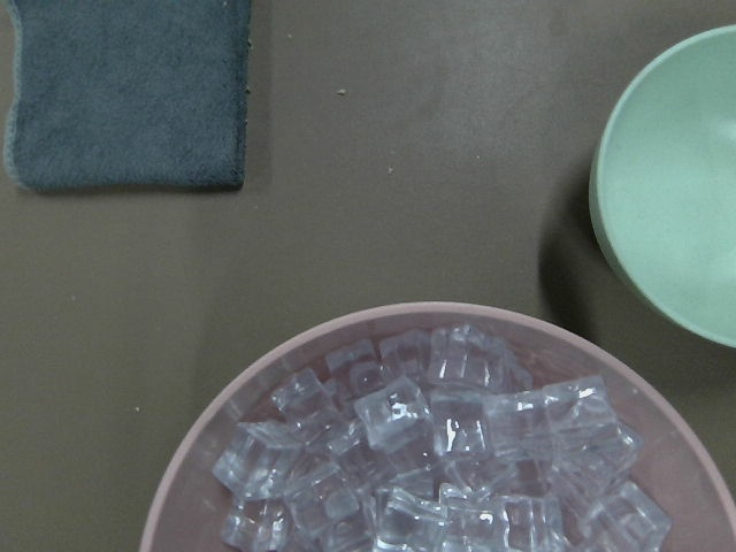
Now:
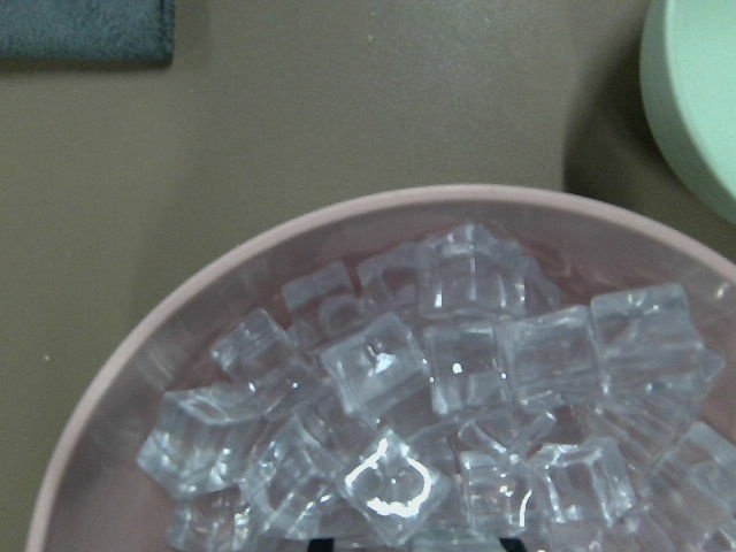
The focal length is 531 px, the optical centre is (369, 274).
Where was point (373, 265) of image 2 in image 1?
[391, 342]
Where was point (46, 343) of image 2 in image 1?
[137, 396]
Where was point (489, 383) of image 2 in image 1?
[475, 437]
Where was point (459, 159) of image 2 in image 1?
[457, 259]
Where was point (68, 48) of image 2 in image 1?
[167, 177]
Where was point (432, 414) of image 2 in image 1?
[433, 454]
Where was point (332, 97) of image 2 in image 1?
[361, 211]
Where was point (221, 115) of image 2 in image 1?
[277, 224]
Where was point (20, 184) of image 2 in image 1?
[124, 274]
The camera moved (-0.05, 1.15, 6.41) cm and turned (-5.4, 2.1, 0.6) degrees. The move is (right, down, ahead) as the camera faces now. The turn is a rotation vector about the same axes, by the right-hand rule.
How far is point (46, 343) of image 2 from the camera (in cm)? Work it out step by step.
Same point in image 1: (137, 396)
Lens distortion: small
Without the rotation = (137, 396) rotated by (5.4, -2.1, -0.6) degrees = (119, 348)
Parallax in x = 119 − 46 = 73 px
Pixels from centre = 119 − 369 = -250 px
Depth = (focal length × move right − pixels from centre × move ahead) / parallax = (531 × (-0.05) − (-250) × 6.41) / 73 = (-26.55 − (-1602.5)) / 73 = 1575.95 / 73 = 21.6 cm
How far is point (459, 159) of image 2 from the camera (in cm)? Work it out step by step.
Same point in image 1: (457, 259)
Lens distortion: small
Without the rotation = (457, 259) rotated by (5.4, -2.1, -0.6) degrees = (437, 208)
Parallax in y = 208 − 159 = 49 px
Pixels from centre = 208 − 274 = -66 px
Depth = (focal length × move down − pixels from centre × move ahead) / parallax = (531 × 1.15 − (-66) × 6.41) / 49 = (610.65 − (-423.06)) / 49 = 1033.71 / 49 = 21.1 cm
